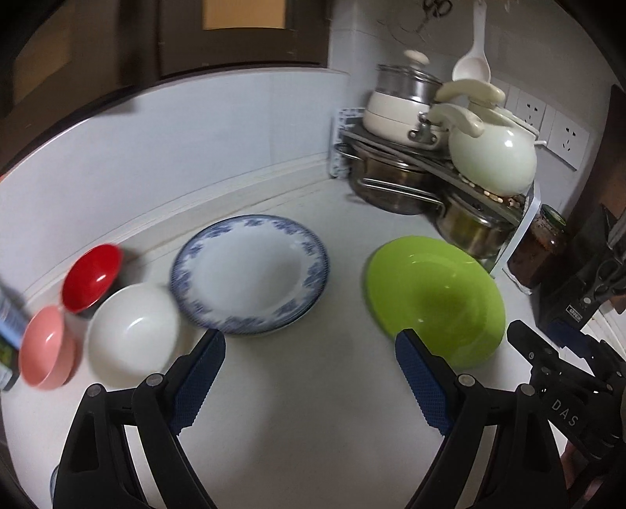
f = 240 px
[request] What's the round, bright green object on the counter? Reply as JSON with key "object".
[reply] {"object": "plate"}
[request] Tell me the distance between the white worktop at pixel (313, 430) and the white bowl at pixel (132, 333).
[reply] About 24.3 centimeters
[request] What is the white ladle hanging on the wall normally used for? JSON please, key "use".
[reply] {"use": "scooping and serving soup or other liquid food"}
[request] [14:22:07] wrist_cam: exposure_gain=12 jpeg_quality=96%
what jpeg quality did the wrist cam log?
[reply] 96%
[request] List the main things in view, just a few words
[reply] plates, bowls, pots, rack, ladle, scissors, wall sockets, gripper
